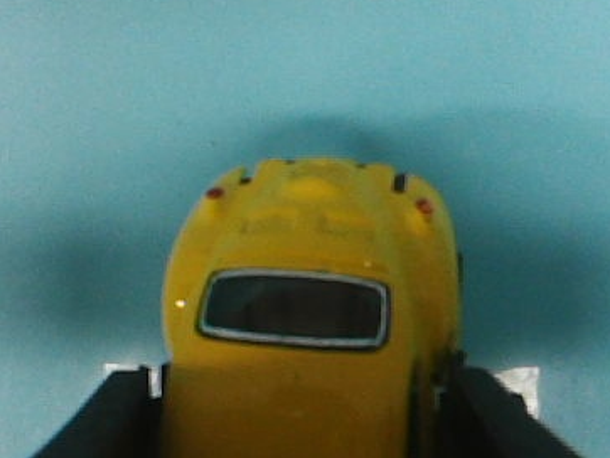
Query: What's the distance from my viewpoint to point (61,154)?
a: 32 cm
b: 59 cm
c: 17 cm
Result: c
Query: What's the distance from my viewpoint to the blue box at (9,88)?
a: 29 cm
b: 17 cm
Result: b
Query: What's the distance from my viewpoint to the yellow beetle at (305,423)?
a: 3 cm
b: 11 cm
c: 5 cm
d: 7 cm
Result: b
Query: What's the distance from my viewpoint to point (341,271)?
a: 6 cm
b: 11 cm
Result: b
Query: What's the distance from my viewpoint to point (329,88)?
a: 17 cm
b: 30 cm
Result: a
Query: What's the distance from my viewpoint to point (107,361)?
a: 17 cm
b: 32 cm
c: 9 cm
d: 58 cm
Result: a
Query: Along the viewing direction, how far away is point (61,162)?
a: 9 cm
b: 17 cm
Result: b
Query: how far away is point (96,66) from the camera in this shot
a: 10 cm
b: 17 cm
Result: b
